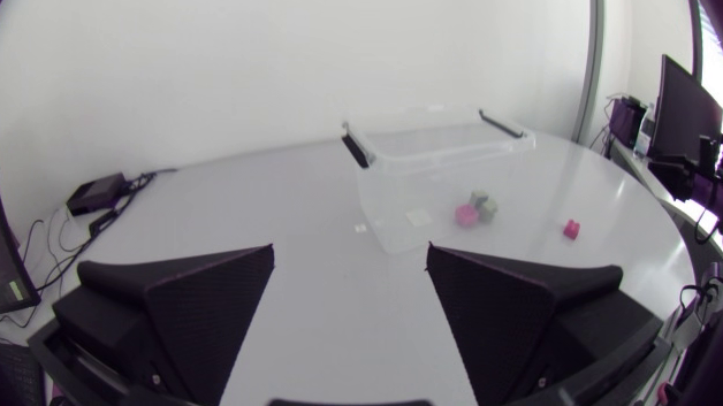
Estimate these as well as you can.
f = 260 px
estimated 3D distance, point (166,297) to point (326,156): 65 centimetres
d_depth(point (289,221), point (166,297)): 43 centimetres
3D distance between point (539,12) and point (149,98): 138 centimetres
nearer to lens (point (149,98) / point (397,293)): point (397,293)
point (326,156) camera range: 67 centimetres
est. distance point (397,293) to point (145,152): 79 centimetres
